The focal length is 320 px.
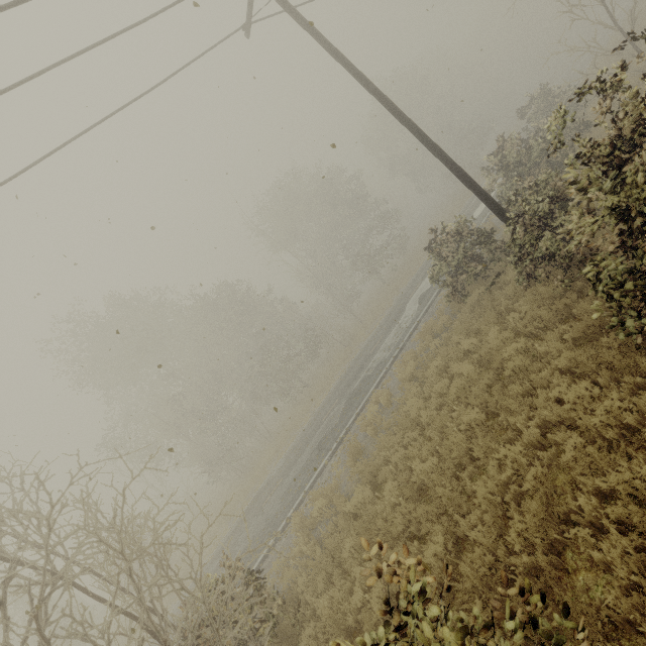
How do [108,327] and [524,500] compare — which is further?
[108,327]

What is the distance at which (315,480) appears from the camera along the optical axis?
513 inches

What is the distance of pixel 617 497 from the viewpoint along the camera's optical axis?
176 inches

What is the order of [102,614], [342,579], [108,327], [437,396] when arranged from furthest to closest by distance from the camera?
[102,614] > [108,327] > [437,396] > [342,579]

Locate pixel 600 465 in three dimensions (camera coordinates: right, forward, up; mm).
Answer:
(3746, 4367, -1931)

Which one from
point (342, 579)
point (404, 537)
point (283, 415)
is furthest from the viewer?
point (283, 415)

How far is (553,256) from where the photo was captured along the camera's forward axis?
28.2ft

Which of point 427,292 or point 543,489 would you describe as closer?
point 543,489

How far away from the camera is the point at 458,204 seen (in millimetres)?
33688

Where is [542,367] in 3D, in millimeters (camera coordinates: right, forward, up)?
(4880, 7180, -998)

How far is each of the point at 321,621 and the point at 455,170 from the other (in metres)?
11.8

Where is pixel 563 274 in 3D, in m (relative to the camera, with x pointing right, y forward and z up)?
(6.29, 8.45, 1.28)

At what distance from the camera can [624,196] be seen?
15.5ft

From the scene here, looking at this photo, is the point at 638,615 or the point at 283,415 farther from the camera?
the point at 283,415

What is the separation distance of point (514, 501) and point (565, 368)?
9.40 feet

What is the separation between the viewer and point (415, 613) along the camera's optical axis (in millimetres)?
2588

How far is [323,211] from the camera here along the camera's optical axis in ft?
106

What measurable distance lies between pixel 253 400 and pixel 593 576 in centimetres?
2582

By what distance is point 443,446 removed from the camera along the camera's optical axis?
7730 millimetres

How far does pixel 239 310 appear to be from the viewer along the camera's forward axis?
2797cm

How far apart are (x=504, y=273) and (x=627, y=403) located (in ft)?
25.9

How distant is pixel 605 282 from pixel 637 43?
86.7 feet
